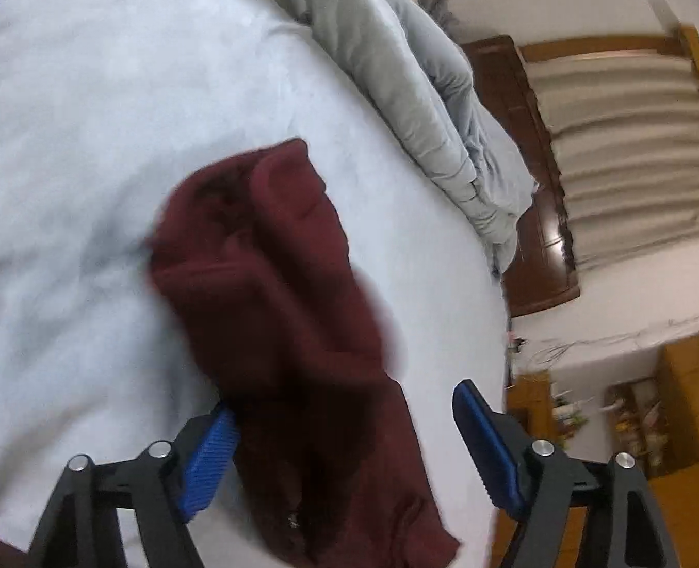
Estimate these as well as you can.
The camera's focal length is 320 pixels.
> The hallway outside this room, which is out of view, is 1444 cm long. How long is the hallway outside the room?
1444 cm
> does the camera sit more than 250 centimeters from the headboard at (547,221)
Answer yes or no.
No.
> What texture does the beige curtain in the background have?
It hangs in soft, rippling folds.
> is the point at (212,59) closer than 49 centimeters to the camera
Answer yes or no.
Yes.
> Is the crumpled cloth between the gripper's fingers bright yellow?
No, it's dark maroon.
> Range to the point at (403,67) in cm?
Approximately 49 centimeters.
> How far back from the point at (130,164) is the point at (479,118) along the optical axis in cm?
85 centimeters more distance.
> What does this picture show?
A robot gripper with blue-padded fingers is over a crumpled maroon cloth on a pale bed-like surface, with a curtain and wooden furniture in the background.
